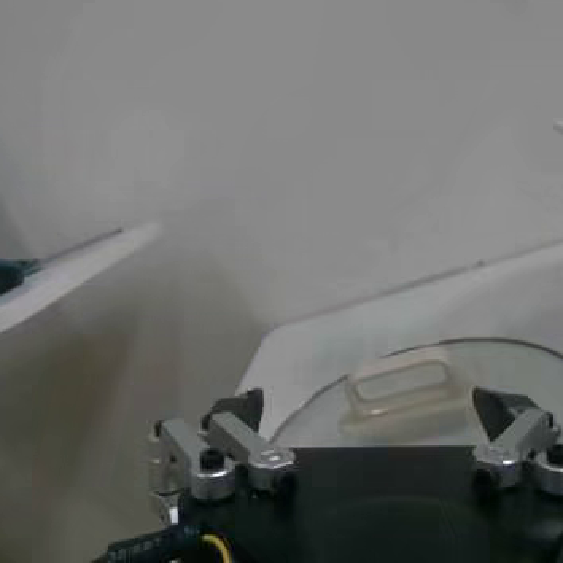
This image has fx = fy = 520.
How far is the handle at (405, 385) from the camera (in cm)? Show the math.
True size ≈ 4.3 cm
Endpoints: (399, 354), (410, 407)
Size in the image = √((410 − 399)² + (407 − 354)²) = 54 px
Distance = focal length × true size / size in the image = 520 × 4.3 / 54 = 41.4 cm
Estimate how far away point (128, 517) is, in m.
0.930
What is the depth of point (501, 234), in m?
0.710
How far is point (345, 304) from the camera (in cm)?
76.1
